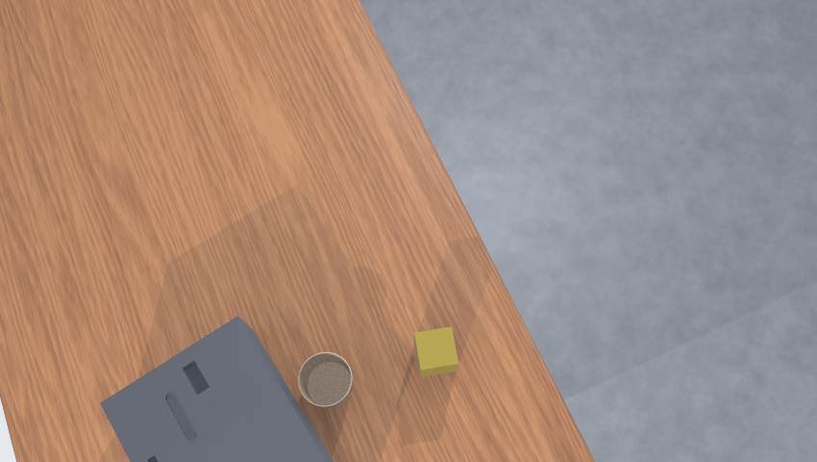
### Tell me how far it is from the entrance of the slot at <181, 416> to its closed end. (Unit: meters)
0.004 metres

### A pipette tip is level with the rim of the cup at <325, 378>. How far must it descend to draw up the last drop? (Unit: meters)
0.040 metres

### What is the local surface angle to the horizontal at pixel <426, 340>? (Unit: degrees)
0°

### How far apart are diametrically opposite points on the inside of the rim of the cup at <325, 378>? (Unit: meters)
0.051 metres

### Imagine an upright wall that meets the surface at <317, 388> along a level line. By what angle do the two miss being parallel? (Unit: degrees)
90°

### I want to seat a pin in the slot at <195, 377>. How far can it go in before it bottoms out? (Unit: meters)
0.014 metres

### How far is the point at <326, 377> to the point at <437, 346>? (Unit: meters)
0.125 metres

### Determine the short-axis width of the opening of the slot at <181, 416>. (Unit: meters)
0.010 metres

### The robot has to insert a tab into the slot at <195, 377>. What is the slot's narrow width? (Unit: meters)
0.013 metres

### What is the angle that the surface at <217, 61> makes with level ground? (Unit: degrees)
0°

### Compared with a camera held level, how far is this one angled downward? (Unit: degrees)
71°

